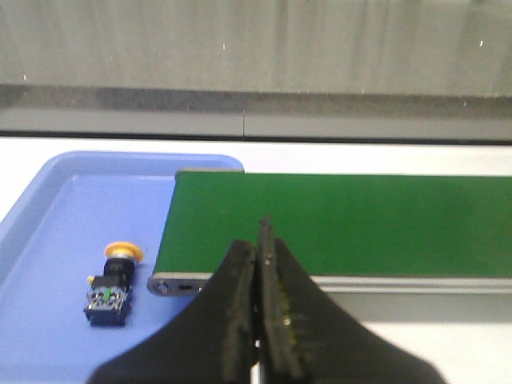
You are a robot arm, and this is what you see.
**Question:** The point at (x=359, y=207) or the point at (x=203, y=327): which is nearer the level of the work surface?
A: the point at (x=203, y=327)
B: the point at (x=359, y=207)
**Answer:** B: the point at (x=359, y=207)

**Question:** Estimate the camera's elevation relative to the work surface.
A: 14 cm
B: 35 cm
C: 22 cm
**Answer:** B: 35 cm

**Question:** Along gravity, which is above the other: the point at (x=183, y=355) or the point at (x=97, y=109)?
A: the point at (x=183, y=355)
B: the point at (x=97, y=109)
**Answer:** A: the point at (x=183, y=355)

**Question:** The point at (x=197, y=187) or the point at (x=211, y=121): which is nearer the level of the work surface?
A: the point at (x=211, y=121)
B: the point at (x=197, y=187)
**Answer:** A: the point at (x=211, y=121)

